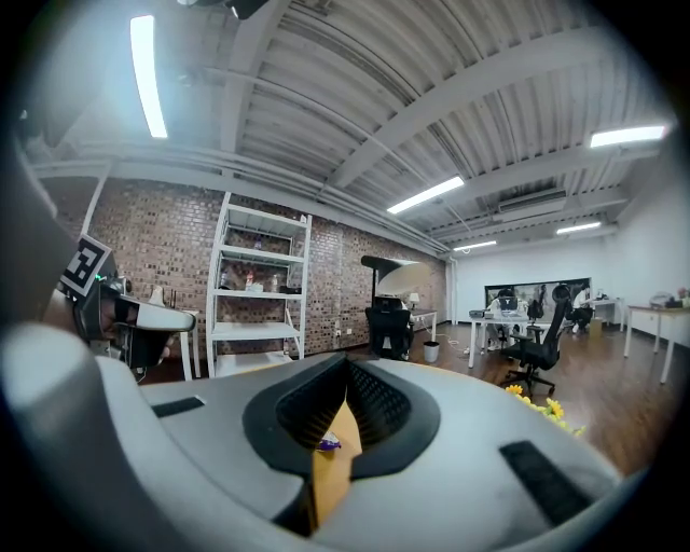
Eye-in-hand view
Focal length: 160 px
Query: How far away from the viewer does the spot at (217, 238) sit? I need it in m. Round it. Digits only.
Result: 1.4
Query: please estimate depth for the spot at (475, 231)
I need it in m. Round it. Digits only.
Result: 3.7
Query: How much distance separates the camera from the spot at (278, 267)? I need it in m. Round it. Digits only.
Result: 2.4
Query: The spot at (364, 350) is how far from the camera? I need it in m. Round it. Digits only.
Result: 3.0
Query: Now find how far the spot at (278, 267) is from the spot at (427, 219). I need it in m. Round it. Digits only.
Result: 3.9
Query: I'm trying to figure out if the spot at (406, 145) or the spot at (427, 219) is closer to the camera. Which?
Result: spot at (406, 145)
